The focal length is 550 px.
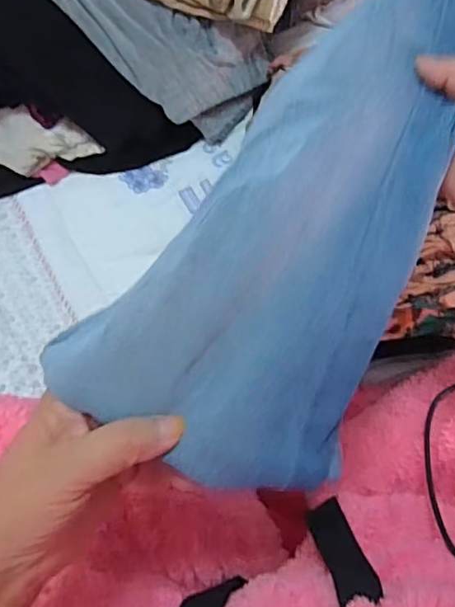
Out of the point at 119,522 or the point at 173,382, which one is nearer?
the point at 173,382

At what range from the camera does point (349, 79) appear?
1.036 ft

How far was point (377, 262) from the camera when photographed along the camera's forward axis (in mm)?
302

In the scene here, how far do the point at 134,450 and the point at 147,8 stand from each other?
0.587m

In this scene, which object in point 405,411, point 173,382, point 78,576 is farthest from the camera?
point 405,411

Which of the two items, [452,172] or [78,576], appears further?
[78,576]

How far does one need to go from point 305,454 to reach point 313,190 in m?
0.144

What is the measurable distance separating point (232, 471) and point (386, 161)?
191mm

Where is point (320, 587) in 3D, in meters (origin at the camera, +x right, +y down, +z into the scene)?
(0.062, 0.177, 0.376)

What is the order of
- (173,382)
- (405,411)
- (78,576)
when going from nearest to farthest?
1. (173,382)
2. (78,576)
3. (405,411)

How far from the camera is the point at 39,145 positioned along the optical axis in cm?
75.0

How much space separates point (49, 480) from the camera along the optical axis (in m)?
0.279

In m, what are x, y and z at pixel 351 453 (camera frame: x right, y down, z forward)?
(0.124, 0.142, 0.554)

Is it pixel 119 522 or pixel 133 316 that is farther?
pixel 119 522

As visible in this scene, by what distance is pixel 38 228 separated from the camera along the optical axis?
0.734 m

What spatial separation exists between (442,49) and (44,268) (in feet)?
1.779

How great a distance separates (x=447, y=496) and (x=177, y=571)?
9.19 inches

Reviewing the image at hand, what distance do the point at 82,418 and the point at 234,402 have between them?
0.075 m

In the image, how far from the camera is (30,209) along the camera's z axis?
74.8 centimetres

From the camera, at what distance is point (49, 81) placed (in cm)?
71.7

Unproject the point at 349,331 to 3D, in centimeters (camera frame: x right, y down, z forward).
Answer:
(6.9, 1.5, 30.5)

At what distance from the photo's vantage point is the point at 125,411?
0.300m

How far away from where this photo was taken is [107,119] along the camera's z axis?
728mm
